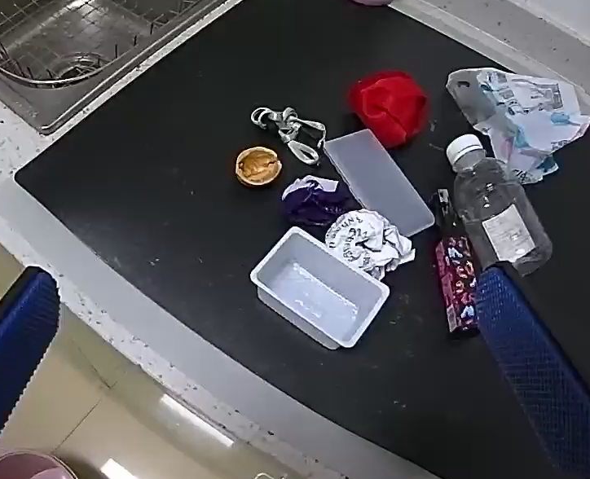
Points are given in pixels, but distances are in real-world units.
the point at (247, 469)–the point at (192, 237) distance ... 843 mm
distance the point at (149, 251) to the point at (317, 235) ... 127 mm
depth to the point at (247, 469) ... 1034 mm
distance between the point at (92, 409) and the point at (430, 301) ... 923 mm
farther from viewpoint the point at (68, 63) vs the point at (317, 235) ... the point at (68, 63)
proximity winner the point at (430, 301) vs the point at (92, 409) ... the point at (430, 301)
